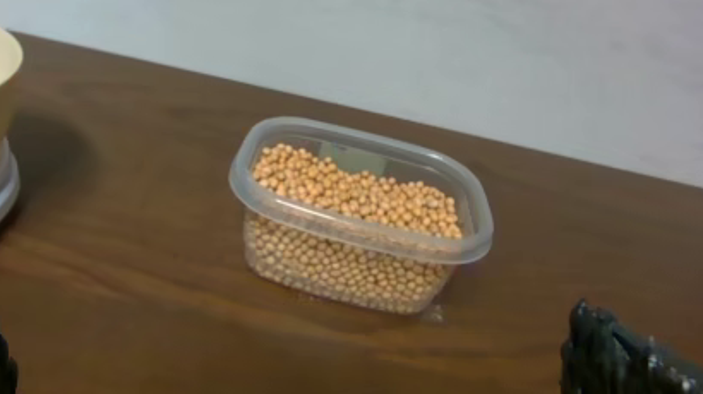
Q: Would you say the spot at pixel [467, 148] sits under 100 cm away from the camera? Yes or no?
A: Yes.
